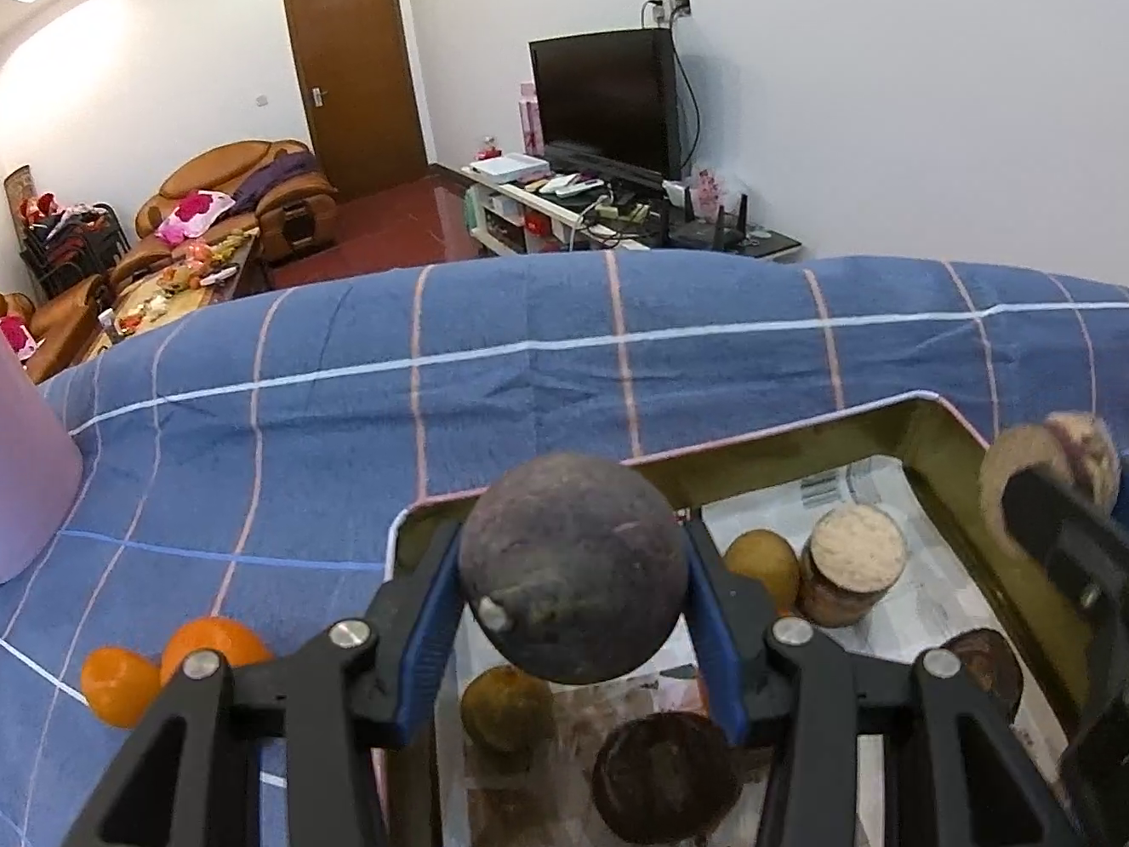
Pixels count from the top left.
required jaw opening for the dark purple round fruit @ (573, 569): 4 cm
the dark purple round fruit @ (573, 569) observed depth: 9 cm
